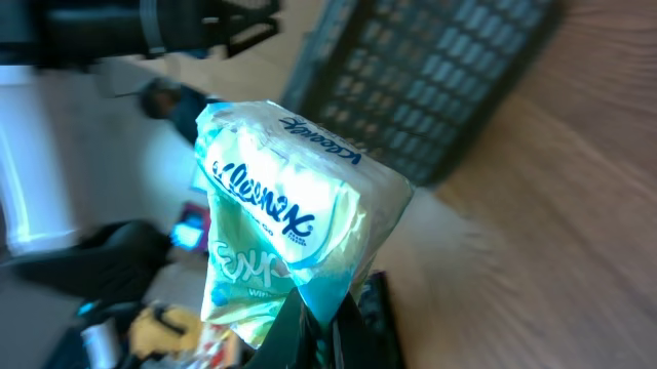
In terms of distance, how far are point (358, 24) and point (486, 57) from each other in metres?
0.183

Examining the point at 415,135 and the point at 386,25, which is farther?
the point at 415,135

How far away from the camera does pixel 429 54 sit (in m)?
0.423

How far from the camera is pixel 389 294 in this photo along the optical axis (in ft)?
1.897

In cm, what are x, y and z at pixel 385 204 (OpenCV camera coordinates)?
(1.6, 0.6, 8.7)

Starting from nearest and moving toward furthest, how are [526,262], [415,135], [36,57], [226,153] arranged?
[226,153], [36,57], [526,262], [415,135]

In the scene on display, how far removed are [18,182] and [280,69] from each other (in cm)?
59.8

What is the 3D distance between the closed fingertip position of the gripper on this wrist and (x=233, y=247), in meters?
0.033

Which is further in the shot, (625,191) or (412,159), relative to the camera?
(412,159)

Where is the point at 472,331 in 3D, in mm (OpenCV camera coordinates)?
(177, 179, 398)

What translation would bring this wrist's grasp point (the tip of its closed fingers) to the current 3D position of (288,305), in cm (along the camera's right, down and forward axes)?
(-0.8, -0.6, -1.6)

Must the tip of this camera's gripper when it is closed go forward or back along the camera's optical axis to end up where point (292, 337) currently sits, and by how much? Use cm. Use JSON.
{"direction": "back", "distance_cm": 3.0}

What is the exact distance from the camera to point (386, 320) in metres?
0.541

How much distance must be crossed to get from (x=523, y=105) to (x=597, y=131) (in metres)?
0.123

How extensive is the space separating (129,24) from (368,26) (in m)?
0.249

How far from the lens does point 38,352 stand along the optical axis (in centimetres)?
191.8

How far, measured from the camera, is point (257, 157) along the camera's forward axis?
0.290ft

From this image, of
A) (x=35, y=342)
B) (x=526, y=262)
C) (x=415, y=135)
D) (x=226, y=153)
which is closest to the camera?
(x=226, y=153)

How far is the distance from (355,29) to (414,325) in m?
0.418

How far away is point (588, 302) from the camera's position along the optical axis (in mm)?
299

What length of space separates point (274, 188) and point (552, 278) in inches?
14.28

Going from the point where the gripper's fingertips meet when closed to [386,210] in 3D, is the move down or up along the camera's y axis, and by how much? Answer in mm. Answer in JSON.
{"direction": "up", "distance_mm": 28}

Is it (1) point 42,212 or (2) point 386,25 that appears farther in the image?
(2) point 386,25

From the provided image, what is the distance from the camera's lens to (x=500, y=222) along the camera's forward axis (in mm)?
420

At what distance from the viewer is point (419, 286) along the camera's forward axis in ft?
1.696

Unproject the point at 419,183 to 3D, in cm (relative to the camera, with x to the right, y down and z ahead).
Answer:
(15.3, 0.2, 54.3)

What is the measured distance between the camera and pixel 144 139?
8.465ft
